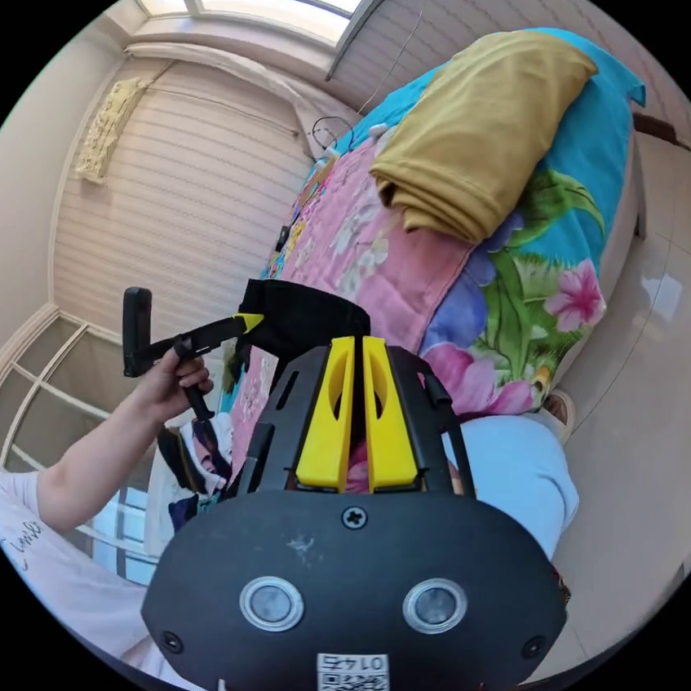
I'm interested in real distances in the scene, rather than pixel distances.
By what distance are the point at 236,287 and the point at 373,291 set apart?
2.188m

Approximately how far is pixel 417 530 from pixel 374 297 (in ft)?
0.848

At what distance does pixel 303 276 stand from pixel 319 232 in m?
0.149

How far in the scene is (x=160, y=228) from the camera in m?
1.469

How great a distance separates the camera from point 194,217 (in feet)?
5.159

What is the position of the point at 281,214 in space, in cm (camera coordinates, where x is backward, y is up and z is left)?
(-187.2, 120.4, 60.9)

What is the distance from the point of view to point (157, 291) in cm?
175.7

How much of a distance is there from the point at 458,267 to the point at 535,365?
0.396 feet

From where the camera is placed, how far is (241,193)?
1632 mm

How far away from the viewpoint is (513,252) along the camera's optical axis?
0.489 feet

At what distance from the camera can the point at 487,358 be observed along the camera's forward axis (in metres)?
0.182

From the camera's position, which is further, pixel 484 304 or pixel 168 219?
pixel 168 219

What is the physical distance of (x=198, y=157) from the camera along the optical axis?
1.286 meters

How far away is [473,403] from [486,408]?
16mm

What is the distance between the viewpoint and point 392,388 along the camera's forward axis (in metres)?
0.087

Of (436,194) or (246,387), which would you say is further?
(246,387)

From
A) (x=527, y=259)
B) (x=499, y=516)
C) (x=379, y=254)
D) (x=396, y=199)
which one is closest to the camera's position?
(x=499, y=516)

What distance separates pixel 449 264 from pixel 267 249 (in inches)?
85.87

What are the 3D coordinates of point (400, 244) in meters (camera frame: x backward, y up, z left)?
(-0.248, 0.119, -0.064)

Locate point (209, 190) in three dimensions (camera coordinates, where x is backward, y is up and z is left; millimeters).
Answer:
(-1497, 1320, 1192)

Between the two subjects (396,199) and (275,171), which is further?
(275,171)

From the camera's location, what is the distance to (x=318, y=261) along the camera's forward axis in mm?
537

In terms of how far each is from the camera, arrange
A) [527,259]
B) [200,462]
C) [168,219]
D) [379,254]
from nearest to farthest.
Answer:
1. [527,259]
2. [379,254]
3. [200,462]
4. [168,219]
